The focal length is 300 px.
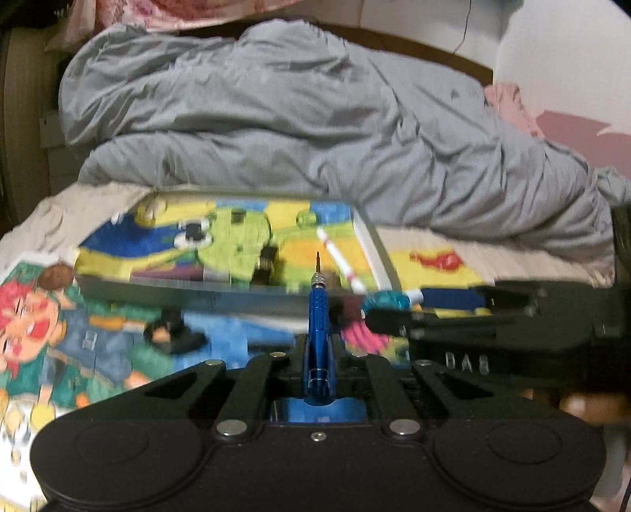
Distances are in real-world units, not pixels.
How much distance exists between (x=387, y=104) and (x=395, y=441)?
63.7 centimetres

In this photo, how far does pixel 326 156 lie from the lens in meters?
0.496

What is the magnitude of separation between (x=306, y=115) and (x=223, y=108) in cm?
16.0

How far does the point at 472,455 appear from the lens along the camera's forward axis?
0.046 metres

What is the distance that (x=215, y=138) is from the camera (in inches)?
19.68

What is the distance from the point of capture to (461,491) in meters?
0.038

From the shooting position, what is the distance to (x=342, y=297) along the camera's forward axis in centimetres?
27.4

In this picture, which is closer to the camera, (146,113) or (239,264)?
(239,264)

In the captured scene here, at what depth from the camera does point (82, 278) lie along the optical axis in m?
0.241

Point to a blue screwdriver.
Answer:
(318,315)

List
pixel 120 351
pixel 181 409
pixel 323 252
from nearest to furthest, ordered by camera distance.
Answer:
pixel 181 409 < pixel 120 351 < pixel 323 252

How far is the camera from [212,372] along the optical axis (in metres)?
0.086

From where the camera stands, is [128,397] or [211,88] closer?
[128,397]

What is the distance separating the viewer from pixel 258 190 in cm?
47.7

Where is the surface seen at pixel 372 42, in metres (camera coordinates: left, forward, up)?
(-0.228, 0.978, 0.996)

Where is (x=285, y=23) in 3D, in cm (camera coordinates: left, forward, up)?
(9.2, 58.6, 67.7)

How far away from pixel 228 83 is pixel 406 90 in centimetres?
42.1

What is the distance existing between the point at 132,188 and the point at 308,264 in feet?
1.454
